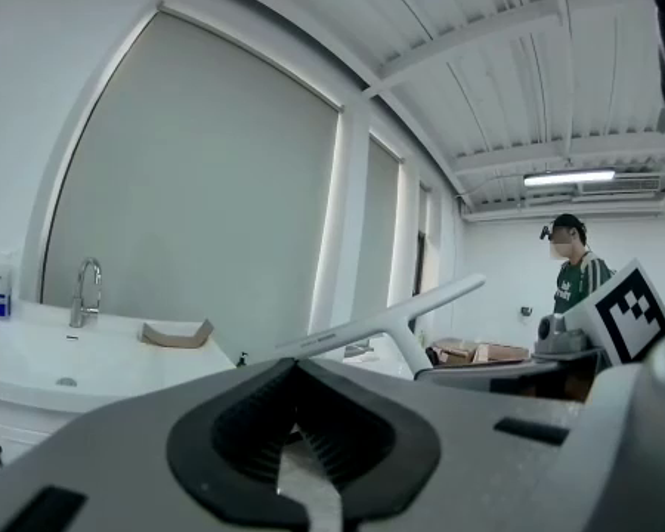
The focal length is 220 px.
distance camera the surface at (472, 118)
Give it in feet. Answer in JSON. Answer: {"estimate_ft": 6.5}
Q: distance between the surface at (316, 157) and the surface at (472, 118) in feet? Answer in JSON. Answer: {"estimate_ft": 6.1}
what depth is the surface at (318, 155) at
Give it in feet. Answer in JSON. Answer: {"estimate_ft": 5.2}
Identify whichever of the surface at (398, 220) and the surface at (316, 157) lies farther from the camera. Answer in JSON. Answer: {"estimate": "surface at (398, 220)"}
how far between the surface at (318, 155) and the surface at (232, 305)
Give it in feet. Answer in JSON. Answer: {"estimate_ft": 4.0}
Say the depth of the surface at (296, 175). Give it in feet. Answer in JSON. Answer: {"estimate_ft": 4.7}
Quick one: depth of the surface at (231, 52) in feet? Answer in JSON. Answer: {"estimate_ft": 3.2}
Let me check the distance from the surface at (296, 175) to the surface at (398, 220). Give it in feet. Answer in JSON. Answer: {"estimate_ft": 4.5}
